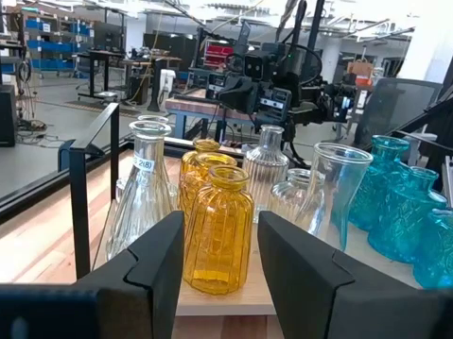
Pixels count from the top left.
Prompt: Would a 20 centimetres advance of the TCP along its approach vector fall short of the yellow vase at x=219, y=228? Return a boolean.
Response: False

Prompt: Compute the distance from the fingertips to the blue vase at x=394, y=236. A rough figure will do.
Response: Around 35 centimetres.

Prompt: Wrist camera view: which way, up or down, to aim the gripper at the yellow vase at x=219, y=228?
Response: Down.

